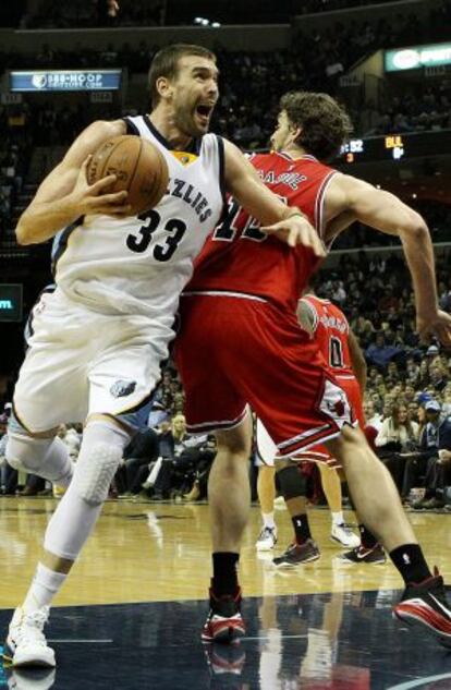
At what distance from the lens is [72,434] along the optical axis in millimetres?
15625

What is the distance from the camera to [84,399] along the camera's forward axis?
11.8 ft

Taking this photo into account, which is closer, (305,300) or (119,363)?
(119,363)

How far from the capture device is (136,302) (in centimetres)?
354

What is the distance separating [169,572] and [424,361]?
10069 millimetres

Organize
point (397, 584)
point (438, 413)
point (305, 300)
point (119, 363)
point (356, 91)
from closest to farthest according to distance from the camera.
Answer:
point (119, 363), point (397, 584), point (305, 300), point (438, 413), point (356, 91)

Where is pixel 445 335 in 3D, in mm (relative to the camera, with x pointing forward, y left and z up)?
(3887, -735, 33)

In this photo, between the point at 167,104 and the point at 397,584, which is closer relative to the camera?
the point at 167,104

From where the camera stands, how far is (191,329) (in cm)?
391

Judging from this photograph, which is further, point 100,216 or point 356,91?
point 356,91

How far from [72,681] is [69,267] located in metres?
1.27

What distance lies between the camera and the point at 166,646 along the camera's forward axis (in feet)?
11.7

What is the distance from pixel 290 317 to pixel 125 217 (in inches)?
29.8

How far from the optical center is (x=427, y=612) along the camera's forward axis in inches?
137

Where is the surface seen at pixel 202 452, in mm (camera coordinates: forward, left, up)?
(13922, 281, -1294)

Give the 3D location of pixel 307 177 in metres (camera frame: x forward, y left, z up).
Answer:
(4.13, -0.29, 0.60)

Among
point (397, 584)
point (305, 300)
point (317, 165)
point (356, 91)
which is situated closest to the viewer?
point (317, 165)

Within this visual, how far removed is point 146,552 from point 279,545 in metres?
1.07

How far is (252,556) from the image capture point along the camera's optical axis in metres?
6.99

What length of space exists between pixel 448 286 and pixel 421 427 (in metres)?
7.44

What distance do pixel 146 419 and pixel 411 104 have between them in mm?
22758

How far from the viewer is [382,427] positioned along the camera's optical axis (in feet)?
41.1

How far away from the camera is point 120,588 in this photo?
530 cm
